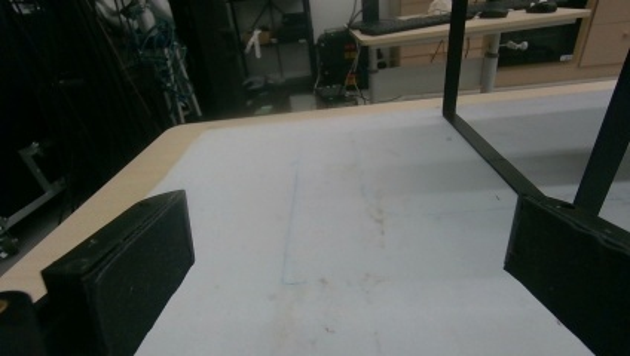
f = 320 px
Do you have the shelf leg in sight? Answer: yes
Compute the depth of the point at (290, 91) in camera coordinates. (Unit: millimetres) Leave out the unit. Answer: 2076
